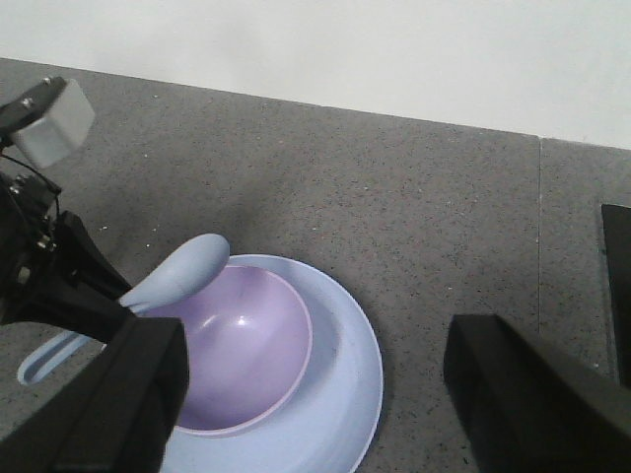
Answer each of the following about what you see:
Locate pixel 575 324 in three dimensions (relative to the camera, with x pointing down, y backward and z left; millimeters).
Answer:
(90, -421, -220)

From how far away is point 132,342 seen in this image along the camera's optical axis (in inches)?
3.77

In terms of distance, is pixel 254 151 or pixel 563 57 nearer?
pixel 563 57

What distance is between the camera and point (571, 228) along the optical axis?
49.4 centimetres

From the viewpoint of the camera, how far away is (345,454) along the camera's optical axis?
33.5 centimetres

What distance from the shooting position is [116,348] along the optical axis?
0.311 feet

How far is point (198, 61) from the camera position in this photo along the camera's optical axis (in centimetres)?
66.9

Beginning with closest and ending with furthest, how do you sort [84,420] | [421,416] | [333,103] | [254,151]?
[84,420]
[421,416]
[254,151]
[333,103]

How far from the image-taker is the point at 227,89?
68.8 centimetres

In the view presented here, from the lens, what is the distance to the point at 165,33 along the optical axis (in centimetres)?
65.3

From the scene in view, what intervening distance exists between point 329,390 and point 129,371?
1.027 feet

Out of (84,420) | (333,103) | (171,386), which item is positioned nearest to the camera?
(84,420)

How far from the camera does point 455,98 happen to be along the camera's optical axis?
58.9 cm

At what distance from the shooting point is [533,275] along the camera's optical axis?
1.498 ft

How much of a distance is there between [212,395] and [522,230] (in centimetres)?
33.4

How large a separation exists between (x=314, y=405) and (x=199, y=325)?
4.52 inches

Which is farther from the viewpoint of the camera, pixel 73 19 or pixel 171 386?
pixel 73 19

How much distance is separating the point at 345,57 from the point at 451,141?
0.536ft

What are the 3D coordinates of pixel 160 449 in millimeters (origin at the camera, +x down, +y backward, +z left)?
(43, -92, 29)

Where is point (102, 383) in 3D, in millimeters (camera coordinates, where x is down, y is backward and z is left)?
(28, -84, 37)

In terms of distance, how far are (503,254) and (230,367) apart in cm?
27.5

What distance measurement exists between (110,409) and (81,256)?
0.258 m
